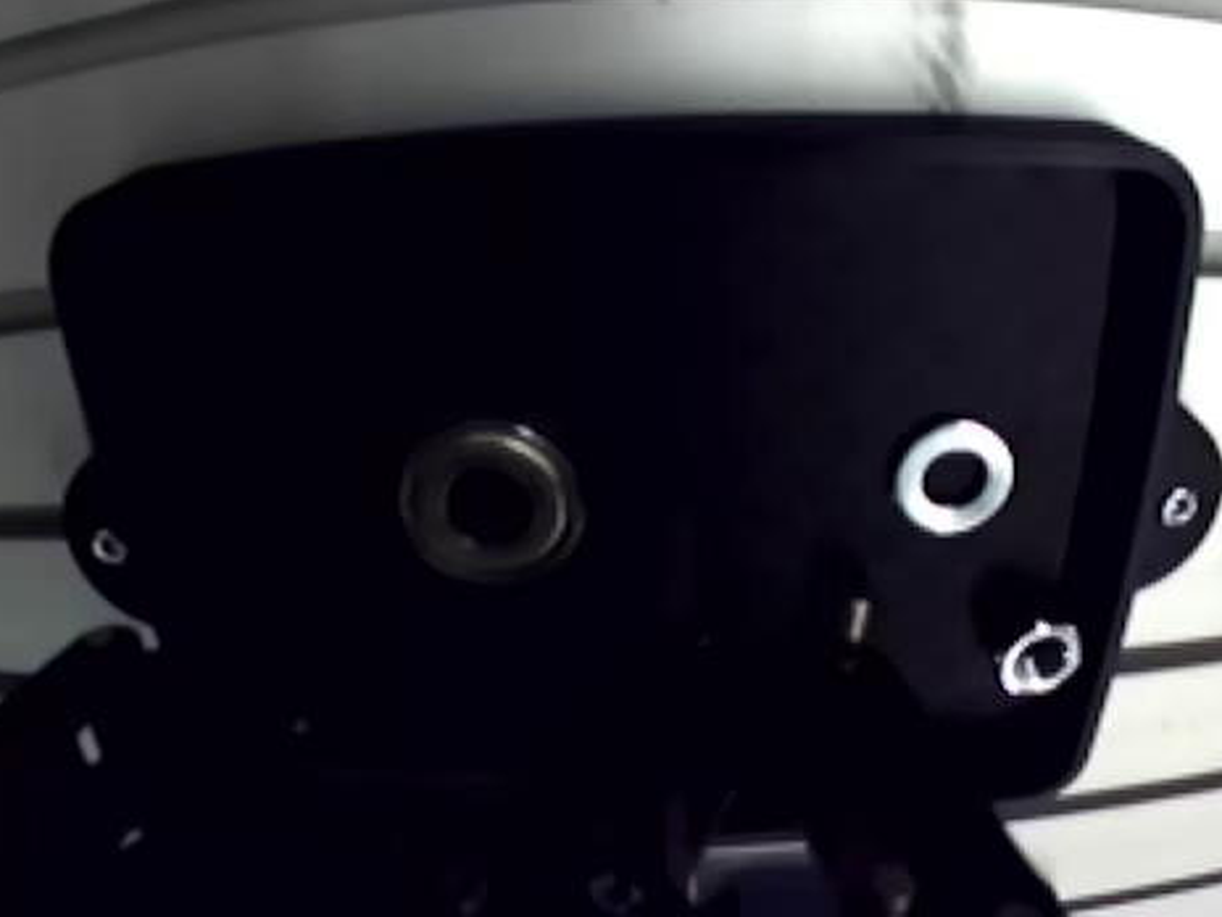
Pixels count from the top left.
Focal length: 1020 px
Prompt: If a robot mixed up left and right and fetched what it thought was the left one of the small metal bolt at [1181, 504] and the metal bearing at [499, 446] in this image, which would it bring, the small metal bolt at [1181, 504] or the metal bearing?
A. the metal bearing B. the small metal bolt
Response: B

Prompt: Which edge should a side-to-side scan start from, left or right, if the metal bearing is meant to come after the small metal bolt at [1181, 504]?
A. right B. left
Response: A

